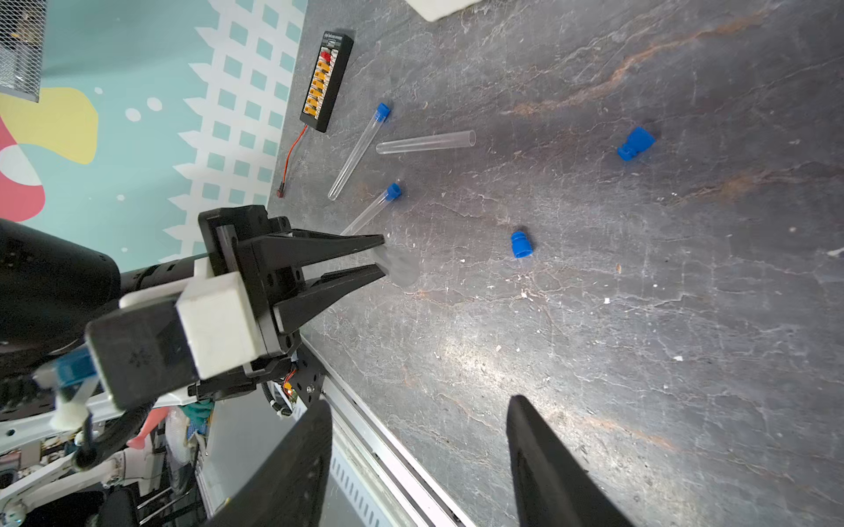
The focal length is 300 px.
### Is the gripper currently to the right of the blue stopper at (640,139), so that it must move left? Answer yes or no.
No.

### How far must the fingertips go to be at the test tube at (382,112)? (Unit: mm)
390

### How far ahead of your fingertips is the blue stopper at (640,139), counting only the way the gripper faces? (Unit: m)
0.17

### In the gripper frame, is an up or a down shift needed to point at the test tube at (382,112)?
up

